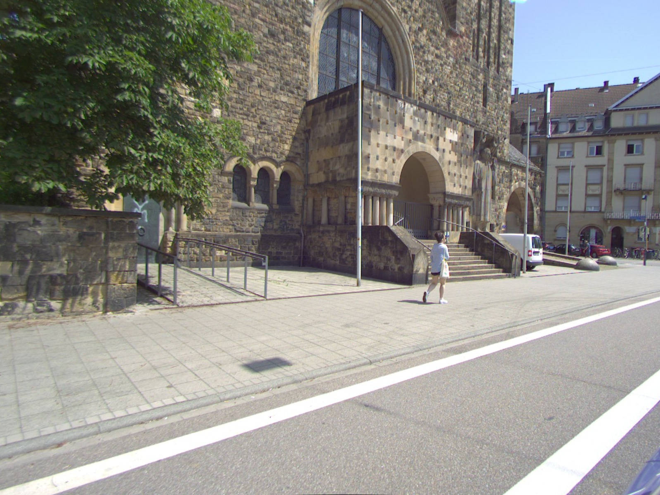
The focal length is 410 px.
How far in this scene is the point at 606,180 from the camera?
5208 centimetres

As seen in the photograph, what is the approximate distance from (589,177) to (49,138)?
60952 mm

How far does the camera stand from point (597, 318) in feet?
26.8

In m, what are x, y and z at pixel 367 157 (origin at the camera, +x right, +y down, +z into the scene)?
(1.39, -3.17, 14.92)

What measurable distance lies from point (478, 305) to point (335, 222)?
822 cm

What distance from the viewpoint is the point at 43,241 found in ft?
21.7

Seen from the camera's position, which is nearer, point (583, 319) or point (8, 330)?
point (8, 330)

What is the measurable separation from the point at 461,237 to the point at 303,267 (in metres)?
7.56

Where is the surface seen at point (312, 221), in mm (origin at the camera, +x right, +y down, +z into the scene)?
(-729, -1072, 17564)

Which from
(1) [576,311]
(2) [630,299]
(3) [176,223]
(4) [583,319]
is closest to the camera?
(4) [583,319]

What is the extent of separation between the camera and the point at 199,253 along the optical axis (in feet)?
48.4

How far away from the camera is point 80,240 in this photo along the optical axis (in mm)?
6888

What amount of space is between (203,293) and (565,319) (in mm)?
7754

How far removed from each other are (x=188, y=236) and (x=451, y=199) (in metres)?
11.2

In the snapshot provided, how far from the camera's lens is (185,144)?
7.59 m

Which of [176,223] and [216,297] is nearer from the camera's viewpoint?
[216,297]

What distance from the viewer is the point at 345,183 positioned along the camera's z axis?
15.4 m

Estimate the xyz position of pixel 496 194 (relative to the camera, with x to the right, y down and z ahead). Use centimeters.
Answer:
(1141, -349, 2753)

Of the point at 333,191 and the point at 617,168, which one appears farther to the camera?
the point at 617,168

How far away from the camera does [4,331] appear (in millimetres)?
5916

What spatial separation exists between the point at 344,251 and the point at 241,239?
3.94 metres

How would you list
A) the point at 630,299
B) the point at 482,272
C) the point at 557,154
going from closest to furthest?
the point at 630,299 < the point at 482,272 < the point at 557,154

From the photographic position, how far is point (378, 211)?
1552cm
